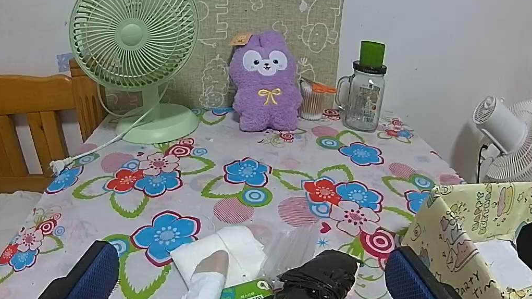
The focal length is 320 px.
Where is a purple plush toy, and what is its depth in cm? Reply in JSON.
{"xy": [262, 66], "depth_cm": 63.4}
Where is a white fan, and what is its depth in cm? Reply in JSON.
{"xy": [523, 129], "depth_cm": 64.5}
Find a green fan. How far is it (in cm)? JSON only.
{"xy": [132, 28], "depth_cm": 44.6}
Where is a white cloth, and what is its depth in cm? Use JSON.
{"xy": [2, 214], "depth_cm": 49.3}
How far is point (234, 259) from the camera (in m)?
0.316
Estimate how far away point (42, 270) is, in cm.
30.0
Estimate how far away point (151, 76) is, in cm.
51.8
